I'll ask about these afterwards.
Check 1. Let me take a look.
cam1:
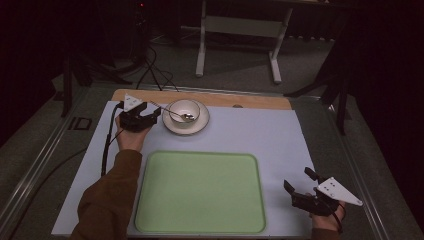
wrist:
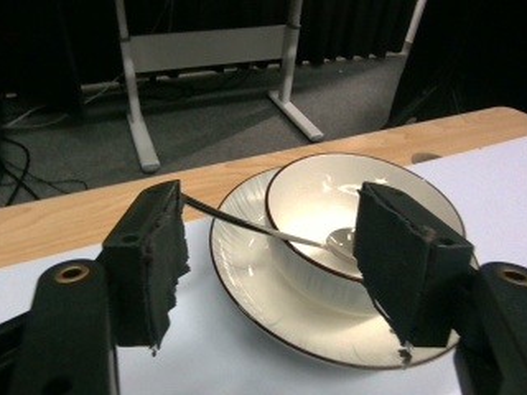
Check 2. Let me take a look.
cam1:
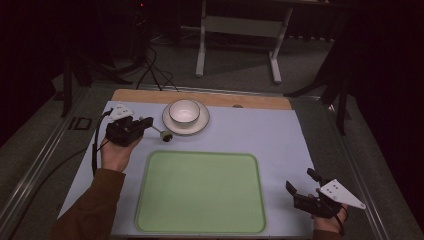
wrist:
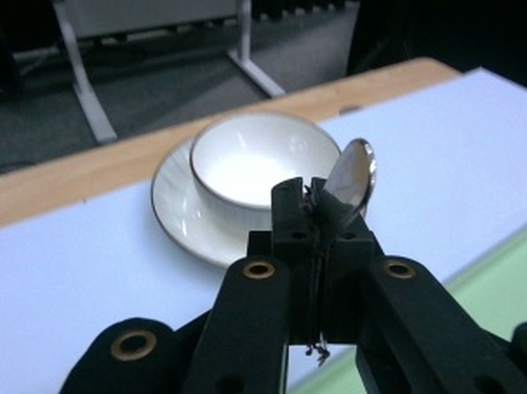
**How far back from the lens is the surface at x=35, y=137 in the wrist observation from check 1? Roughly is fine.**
The range from the camera to the surface at x=35, y=137 in the wrist observation from check 1 is 5 ft.

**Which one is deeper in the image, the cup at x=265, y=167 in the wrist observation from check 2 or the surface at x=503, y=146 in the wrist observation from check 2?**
Comparing the surface at x=503, y=146 in the wrist observation from check 2 with the cup at x=265, y=167 in the wrist observation from check 2, the object at greater depth is the surface at x=503, y=146 in the wrist observation from check 2.

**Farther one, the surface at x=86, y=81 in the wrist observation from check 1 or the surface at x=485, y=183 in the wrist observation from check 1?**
From the camera's viewpoint, the farther of the surface at x=86, y=81 in the wrist observation from check 1 and the surface at x=485, y=183 in the wrist observation from check 1 is the surface at x=86, y=81 in the wrist observation from check 1.

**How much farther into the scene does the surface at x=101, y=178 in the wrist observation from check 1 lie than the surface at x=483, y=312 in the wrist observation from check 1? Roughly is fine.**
Behind the surface at x=483, y=312 in the wrist observation from check 1, at a greater camera distance, sits the surface at x=101, y=178 in the wrist observation from check 1, by 4 ft.

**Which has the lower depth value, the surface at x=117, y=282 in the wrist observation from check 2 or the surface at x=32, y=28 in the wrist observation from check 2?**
In the depth comparison of the surface at x=117, y=282 in the wrist observation from check 2 and the surface at x=32, y=28 in the wrist observation from check 2, the closer one is the surface at x=117, y=282 in the wrist observation from check 2.

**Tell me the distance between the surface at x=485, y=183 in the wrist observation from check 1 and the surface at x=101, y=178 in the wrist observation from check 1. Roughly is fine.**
The real-world distance between the surface at x=485, y=183 in the wrist observation from check 1 and the surface at x=101, y=178 in the wrist observation from check 1 is approximately 4 ft.

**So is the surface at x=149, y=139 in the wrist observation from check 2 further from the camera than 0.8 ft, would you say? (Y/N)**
Y.

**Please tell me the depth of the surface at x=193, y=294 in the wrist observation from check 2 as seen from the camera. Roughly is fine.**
Measured from the camera, the surface at x=193, y=294 in the wrist observation from check 2 is 1 ft away.

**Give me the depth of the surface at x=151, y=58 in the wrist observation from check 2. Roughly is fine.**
The distance between the lens and the surface at x=151, y=58 in the wrist observation from check 2 is 6 ft.

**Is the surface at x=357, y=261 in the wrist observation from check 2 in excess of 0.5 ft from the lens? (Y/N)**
N.

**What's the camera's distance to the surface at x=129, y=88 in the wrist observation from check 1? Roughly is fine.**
From the lens, the surface at x=129, y=88 in the wrist observation from check 1 is about 5 ft away.

